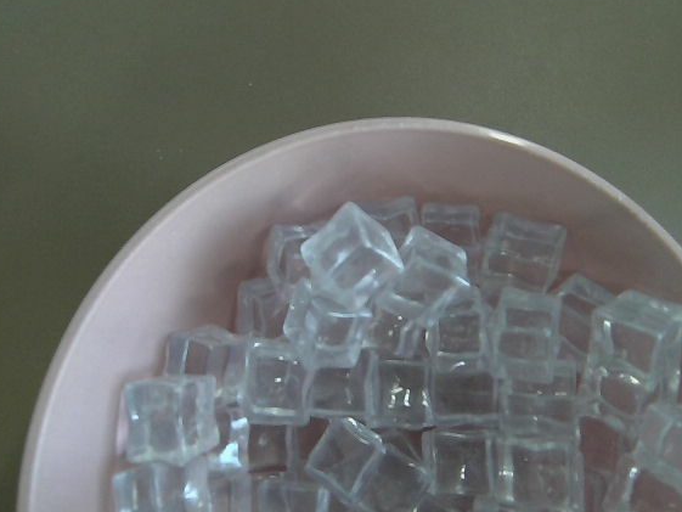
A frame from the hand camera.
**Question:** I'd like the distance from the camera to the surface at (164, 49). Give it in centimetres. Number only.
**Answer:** 26.7

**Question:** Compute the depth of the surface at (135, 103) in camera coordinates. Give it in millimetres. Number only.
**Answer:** 259

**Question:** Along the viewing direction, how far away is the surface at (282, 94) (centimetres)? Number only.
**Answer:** 27.1

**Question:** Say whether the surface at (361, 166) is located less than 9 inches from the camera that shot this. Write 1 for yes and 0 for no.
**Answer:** 1

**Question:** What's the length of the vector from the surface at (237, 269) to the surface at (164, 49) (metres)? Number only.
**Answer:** 0.133

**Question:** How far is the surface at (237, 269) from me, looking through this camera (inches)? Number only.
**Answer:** 7.8

